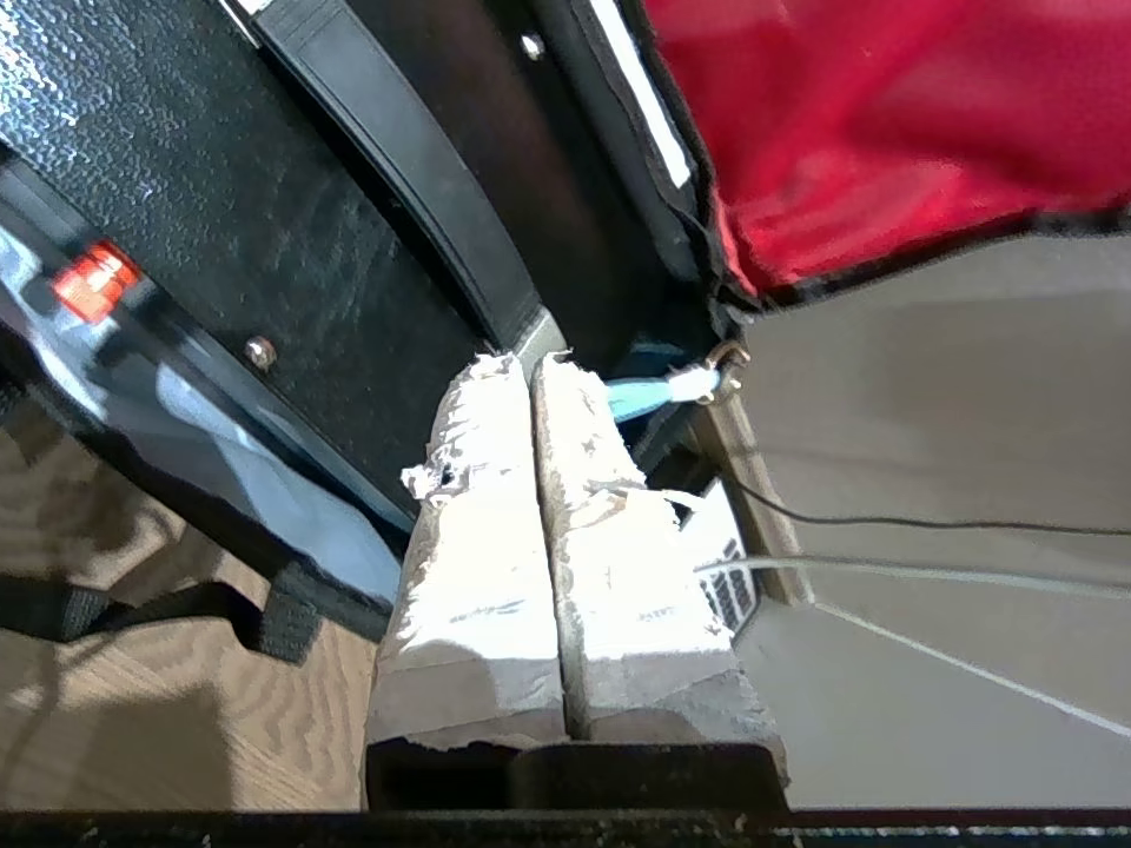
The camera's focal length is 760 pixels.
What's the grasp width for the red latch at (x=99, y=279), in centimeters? Around 2.3 cm, I'd say.
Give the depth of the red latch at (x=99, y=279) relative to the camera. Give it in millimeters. It's 229 mm away.
